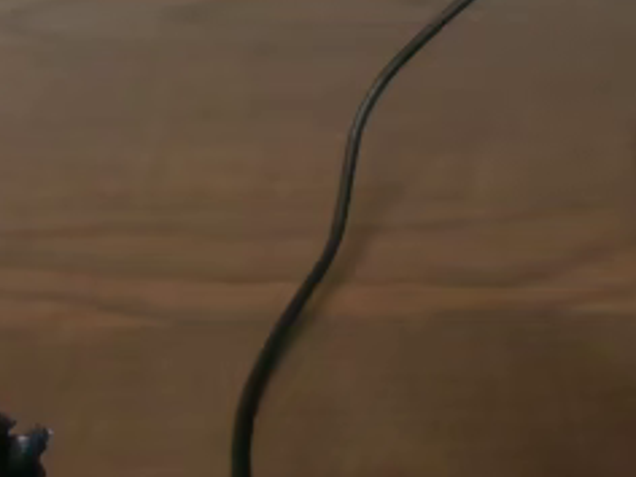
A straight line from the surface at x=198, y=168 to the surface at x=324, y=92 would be 79 mm long.
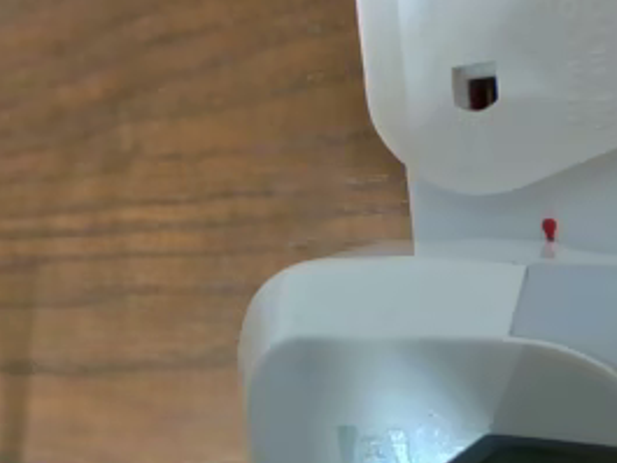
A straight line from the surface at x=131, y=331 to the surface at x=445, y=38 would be 112 mm long.
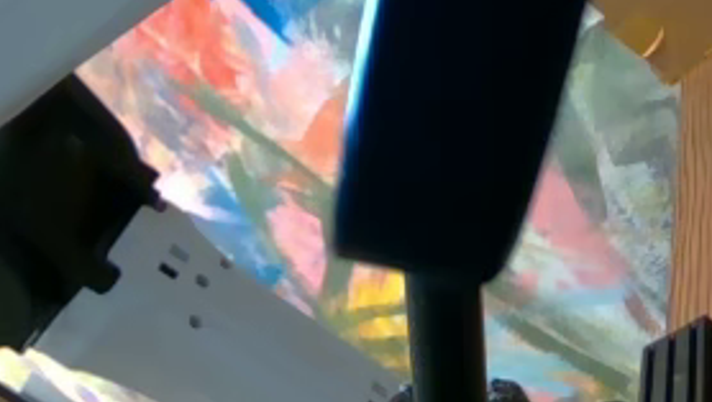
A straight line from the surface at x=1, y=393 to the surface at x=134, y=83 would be 937 mm long.
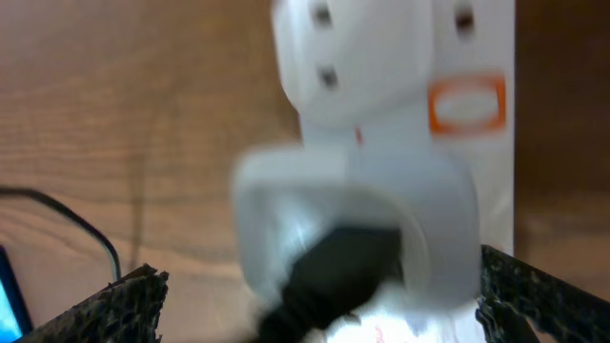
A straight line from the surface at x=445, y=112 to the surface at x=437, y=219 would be 37 mm long.
